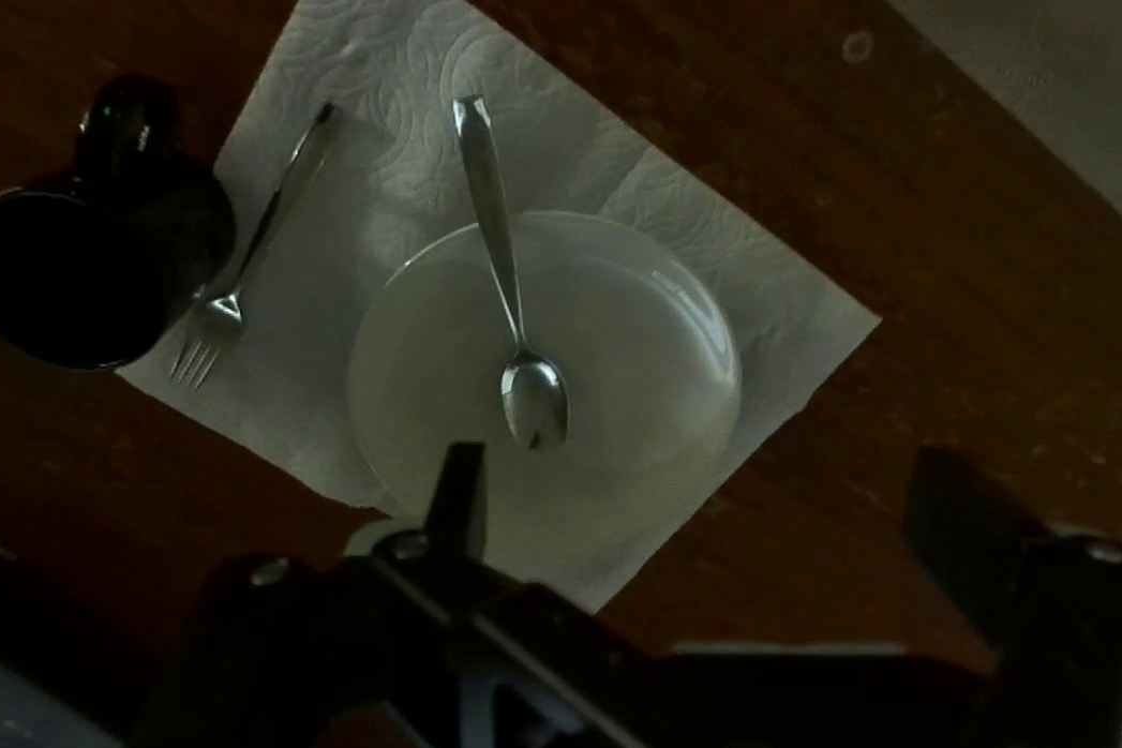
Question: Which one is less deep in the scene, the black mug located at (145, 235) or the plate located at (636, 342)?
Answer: black mug

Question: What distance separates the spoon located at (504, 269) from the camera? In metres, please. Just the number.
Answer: 0.399

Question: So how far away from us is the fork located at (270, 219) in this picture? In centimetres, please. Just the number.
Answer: 40.8

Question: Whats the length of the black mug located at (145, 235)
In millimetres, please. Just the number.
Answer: 118

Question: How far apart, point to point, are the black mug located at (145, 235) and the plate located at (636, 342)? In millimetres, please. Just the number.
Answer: 244

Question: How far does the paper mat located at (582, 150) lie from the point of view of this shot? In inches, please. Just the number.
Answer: 15.8

